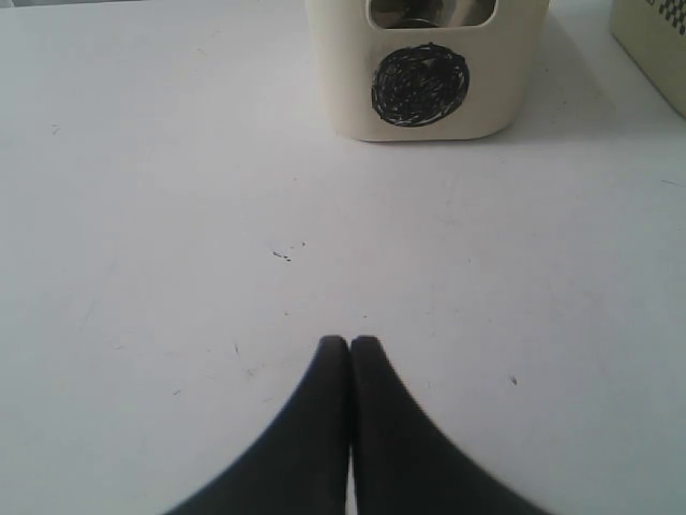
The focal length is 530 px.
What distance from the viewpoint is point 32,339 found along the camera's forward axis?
0.279 m

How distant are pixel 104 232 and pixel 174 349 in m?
0.114

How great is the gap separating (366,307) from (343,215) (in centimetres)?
8.0

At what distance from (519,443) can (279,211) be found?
19.9cm

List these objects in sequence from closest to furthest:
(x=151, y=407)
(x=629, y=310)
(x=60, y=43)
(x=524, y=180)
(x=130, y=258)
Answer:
(x=151, y=407), (x=629, y=310), (x=130, y=258), (x=524, y=180), (x=60, y=43)

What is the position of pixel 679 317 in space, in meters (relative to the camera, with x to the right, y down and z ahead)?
(0.175, 0.043, 0.277)

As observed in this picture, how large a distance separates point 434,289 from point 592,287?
0.086m

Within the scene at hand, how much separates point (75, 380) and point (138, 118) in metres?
0.255

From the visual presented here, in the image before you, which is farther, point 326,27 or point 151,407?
point 326,27

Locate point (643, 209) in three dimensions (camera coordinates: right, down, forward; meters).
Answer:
(0.193, -0.015, 0.340)

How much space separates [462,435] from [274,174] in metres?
0.224

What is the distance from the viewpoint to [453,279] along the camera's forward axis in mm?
301

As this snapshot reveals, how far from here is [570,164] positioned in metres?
0.378

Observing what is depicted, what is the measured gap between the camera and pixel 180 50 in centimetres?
53.8

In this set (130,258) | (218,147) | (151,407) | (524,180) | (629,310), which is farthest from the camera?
(218,147)

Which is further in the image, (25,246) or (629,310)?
(25,246)

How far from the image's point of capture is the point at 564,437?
0.230 meters

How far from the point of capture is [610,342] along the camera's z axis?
26.6 centimetres

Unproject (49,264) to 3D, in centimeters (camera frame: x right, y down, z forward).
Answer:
(-17.6, 1.9, 32.1)

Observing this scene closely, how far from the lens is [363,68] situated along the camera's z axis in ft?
1.149

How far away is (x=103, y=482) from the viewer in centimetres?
22.2

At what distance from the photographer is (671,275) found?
0.979 feet

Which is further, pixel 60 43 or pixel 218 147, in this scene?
pixel 60 43
